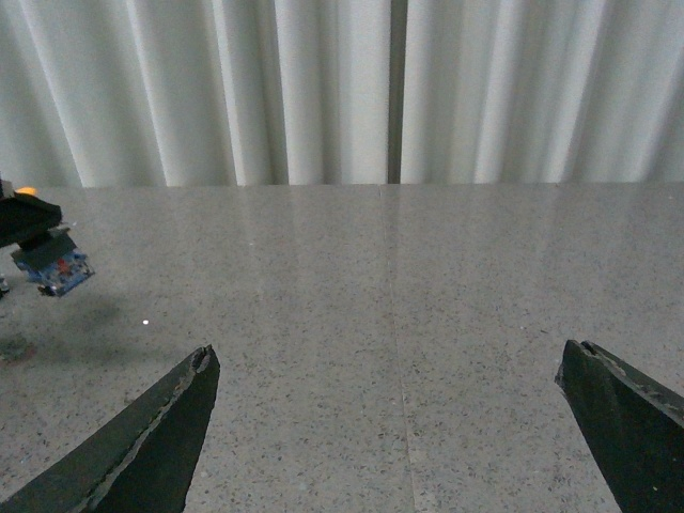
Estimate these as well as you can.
If you measured from the camera, how much farther would the point at x=651, y=207 be than the point at x=244, y=330? In cm, please.
around 21.5 centimeters

Find the distance between the point at x=184, y=381 and the camera. In cm, please.
around 8.3 centimeters

What depth would a depth sensor at the camera report for the point at x=348, y=397? In cm, please.
around 30.3 centimeters

